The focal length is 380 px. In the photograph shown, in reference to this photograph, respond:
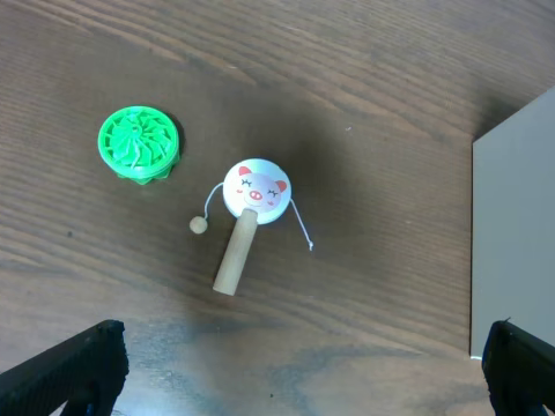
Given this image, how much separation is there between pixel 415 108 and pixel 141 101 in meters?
0.233

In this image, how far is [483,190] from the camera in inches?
11.85

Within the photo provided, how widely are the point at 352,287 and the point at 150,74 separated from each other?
22.8 cm

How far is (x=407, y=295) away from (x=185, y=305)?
0.163 m

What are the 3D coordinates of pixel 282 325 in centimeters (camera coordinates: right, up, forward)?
(0.4, -8.2, 26.1)

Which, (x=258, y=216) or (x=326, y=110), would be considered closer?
(x=258, y=216)

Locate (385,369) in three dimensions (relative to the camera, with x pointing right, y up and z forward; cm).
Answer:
(7.7, -11.5, 26.3)

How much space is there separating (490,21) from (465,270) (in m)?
0.274

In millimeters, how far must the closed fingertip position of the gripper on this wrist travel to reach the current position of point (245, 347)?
171

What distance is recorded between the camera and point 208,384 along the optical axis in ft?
0.800

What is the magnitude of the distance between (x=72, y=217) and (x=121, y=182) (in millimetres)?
40

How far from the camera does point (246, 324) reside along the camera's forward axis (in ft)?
0.846

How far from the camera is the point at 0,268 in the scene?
0.246 m

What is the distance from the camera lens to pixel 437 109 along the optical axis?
1.105 ft

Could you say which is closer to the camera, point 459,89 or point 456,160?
point 456,160

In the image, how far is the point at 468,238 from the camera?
0.997 feet

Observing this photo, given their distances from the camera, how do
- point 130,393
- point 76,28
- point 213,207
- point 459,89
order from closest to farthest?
point 130,393 < point 213,207 < point 76,28 < point 459,89

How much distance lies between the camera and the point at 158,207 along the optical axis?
27.2 centimetres

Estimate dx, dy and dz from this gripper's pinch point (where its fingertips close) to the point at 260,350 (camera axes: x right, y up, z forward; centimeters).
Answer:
(-1.6, -6.3, 15.9)

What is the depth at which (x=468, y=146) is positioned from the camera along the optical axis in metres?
0.331

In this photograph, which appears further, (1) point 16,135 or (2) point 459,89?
(2) point 459,89

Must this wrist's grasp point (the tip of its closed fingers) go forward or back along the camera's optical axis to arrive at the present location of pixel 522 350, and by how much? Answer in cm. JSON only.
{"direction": "back", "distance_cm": 1.9}

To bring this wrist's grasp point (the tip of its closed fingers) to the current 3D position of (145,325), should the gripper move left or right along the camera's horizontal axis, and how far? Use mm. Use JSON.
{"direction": "left", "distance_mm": 91}

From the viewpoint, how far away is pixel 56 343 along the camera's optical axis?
0.238 metres

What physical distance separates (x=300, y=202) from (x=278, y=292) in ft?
0.230

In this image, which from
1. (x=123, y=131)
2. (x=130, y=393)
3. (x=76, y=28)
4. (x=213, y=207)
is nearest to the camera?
(x=130, y=393)

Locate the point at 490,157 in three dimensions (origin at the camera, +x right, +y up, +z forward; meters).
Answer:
(0.178, 0.042, 0.301)
